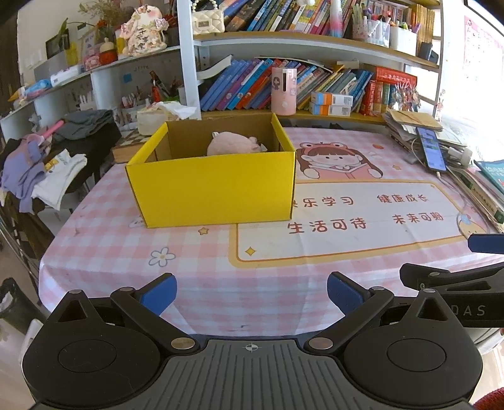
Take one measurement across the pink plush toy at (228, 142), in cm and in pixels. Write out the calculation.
Real span ≈ 9.7 cm
Opposite edges: (208, 144), (258, 140)
Span in the image = √((258 - 208)² + (144 - 140)²) = 50 px
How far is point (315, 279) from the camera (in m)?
0.294
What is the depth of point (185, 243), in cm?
34.3
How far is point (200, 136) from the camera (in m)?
0.484
